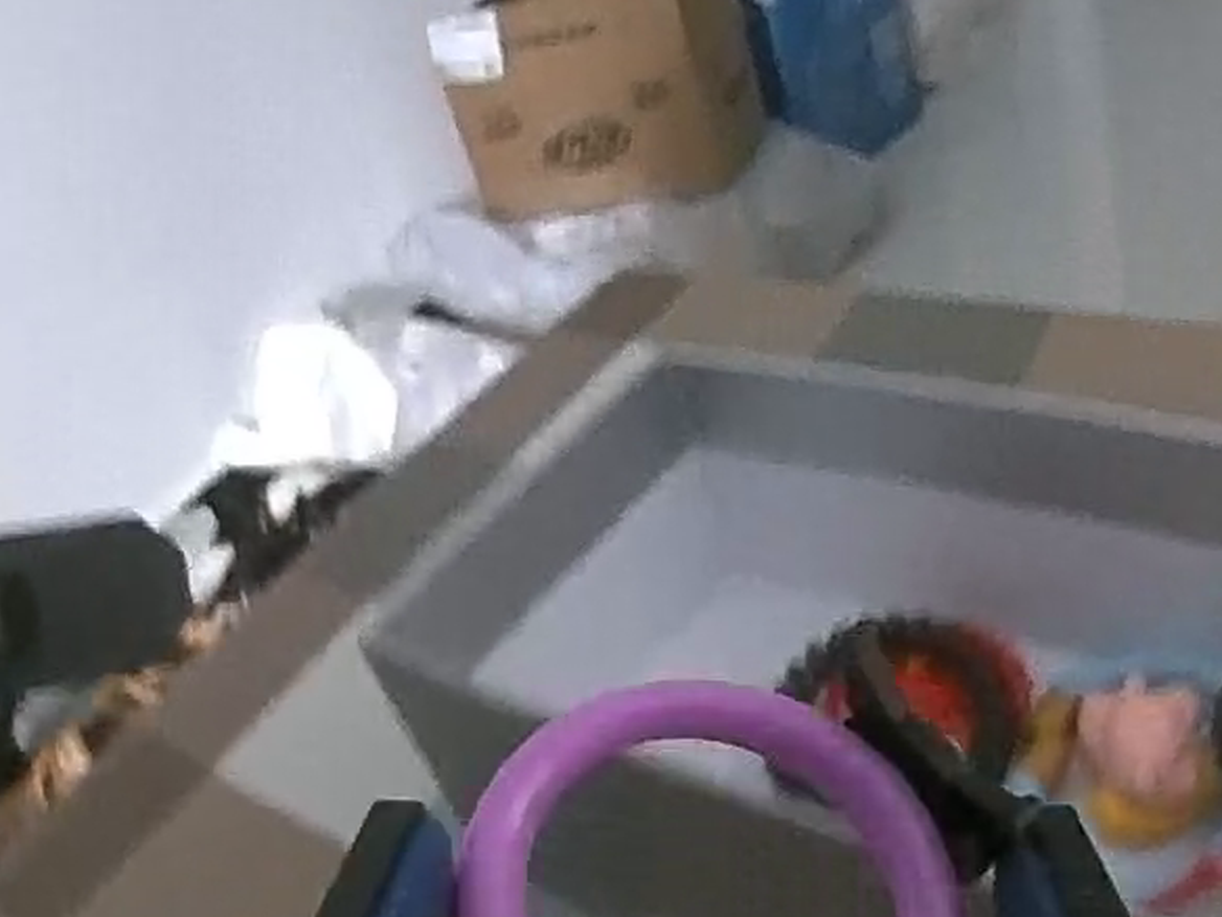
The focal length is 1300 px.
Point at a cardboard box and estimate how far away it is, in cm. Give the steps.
Location: (595, 78)
Edges: (453, 112), (747, 44)
Size in pixels = √((747 - 453)² + (112 - 44)²) = 302 px
Real size ≈ 28.7 cm
Distance from the camera = focal length × real size / size in pixels = 1300 × 28.7 / 302 = 123.5 cm
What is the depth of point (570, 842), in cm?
21.9
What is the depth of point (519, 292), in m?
1.175
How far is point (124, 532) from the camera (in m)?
0.139
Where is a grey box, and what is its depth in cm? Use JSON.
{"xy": [699, 511], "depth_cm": 29.1}
